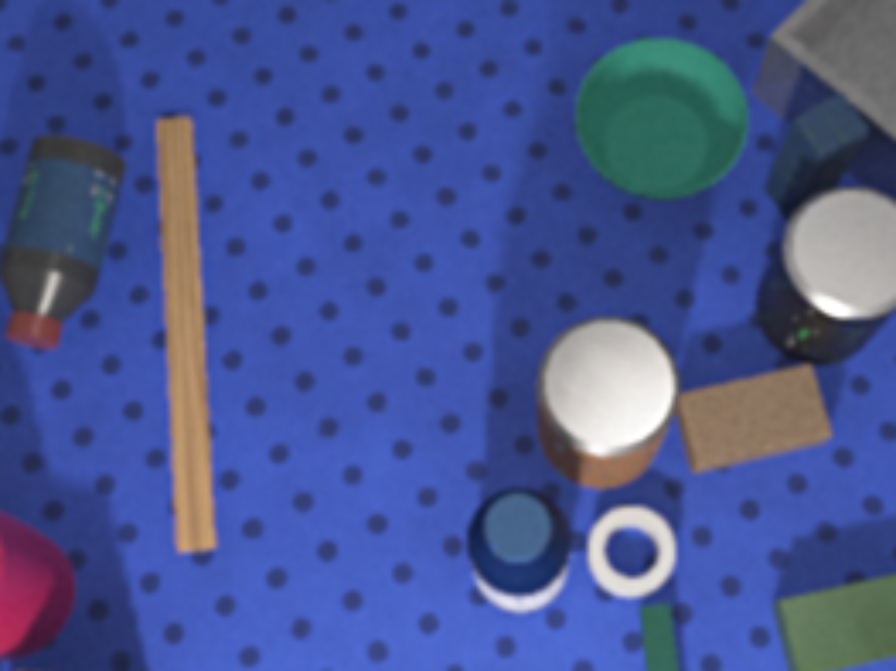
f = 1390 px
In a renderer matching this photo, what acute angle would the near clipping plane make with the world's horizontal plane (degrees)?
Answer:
16
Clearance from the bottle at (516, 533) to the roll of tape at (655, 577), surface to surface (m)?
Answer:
0.013
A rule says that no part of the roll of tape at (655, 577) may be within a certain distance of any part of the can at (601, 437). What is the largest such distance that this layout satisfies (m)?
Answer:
0.015
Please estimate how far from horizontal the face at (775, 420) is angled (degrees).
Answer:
0
